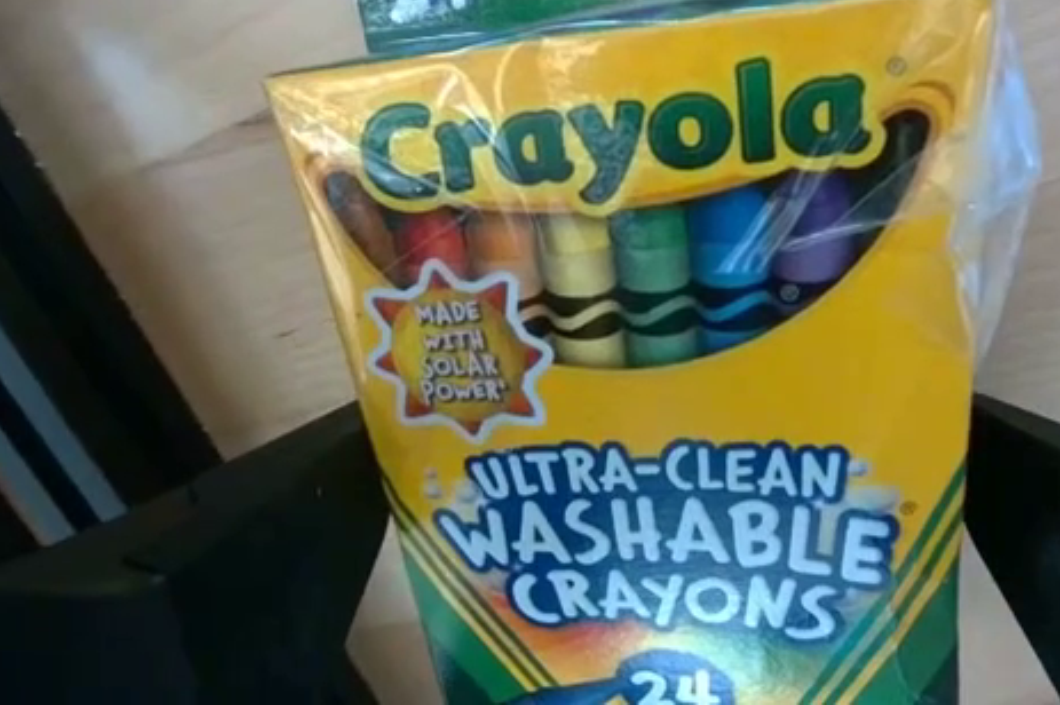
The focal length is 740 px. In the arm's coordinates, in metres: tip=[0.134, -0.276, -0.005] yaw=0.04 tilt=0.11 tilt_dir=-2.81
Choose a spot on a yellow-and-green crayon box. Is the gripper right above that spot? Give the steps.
Yellow-and-green crayon box: at (639, 339)
Spot straight below the gripper: (658, 429)
Error right in the picture ~ -0.002 m
Error up in the picture ~ 0.025 m
Picture right, in the arm's axes = (cos(yaw), sin(yaw)) = (cos(0.04), sin(0.04)) = (0.999, 0.040)
Picture up, in the arm's axes = (-sin(yaw), cos(yaw)) = (-0.040, 0.999)
Move = error right * picture right + error up * picture up = -0.002 * (0.999, 0.040) + 0.025 * (-0.040, 0.999) = (-0.003, 0.025) m
New position = tip + move = (0.134, -0.276) + (-0.003, 0.025) = (0.131, -0.251) m
Distance to move = sqrt((-0.003)**2 + 0.025**2) = 0.025 m
Lined up (within 0.02 m)? 0.025 >= 0.02, so no
